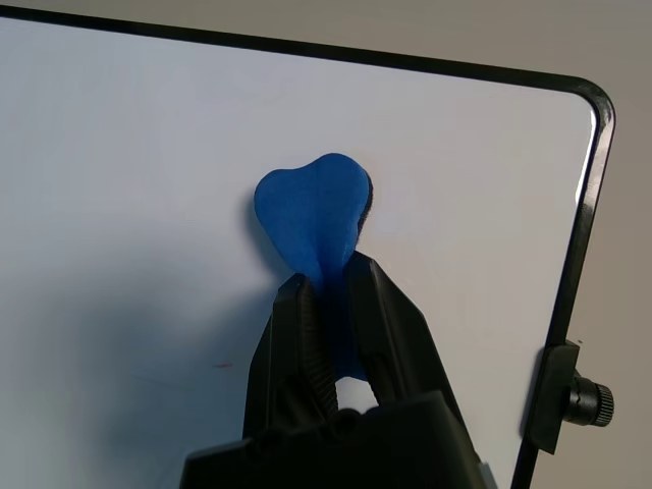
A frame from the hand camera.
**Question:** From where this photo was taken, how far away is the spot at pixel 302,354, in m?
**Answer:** around 0.089 m

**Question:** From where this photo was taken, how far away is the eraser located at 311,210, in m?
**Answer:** around 0.131 m

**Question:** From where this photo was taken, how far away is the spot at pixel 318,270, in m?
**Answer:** around 0.126 m

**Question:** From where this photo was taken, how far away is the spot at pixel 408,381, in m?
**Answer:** around 0.076 m

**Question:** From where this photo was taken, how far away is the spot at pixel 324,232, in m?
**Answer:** around 0.127 m

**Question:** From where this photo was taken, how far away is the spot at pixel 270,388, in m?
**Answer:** around 0.083 m

